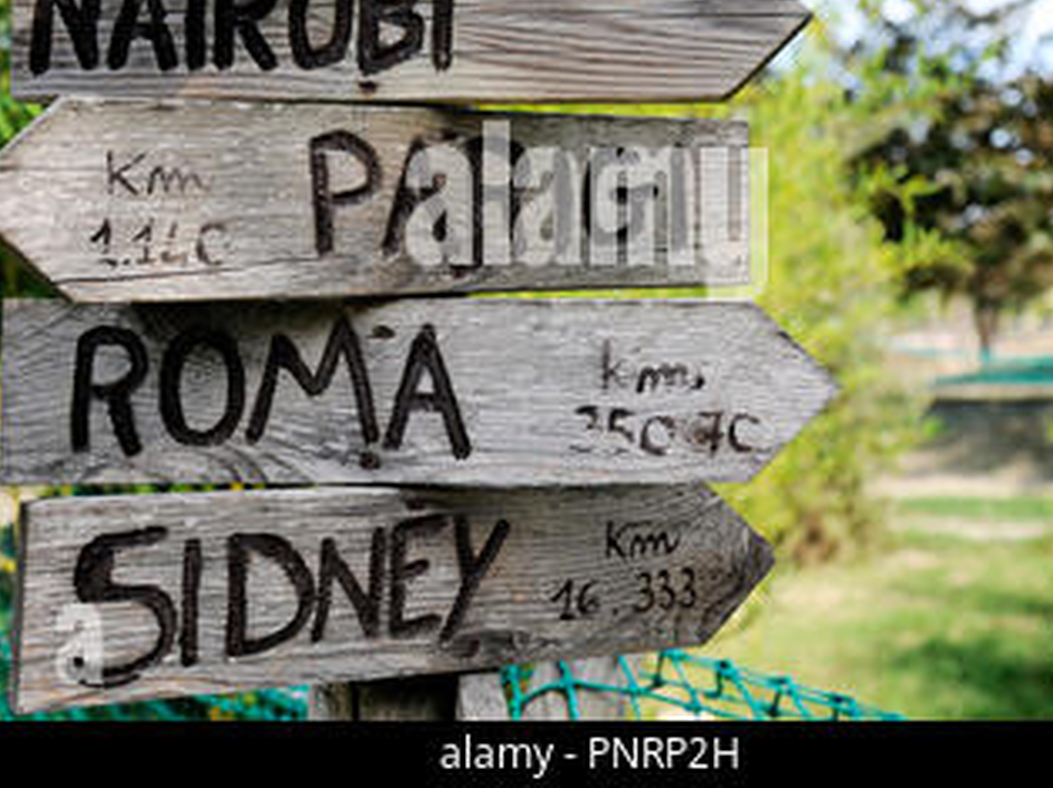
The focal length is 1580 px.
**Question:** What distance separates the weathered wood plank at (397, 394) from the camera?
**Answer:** 1050mm.

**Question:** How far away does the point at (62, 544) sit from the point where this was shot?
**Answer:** 996mm.

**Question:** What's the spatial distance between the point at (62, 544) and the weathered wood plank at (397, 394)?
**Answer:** 231mm.

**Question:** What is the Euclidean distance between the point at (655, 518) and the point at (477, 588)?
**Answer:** 138mm.

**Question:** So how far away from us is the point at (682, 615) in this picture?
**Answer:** 1122mm.

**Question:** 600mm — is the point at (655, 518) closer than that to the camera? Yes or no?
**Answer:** No.

